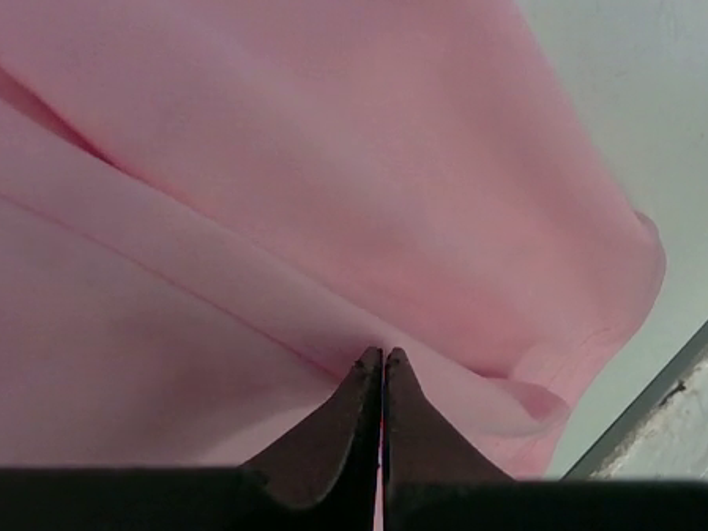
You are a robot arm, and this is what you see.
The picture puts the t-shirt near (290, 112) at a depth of 142 millimetres.
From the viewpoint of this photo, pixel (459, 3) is 153 millimetres away.
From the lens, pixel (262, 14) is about 135 millimetres away.
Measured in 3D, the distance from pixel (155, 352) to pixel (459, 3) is 111 millimetres.
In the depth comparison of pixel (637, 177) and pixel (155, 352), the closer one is pixel (155, 352).
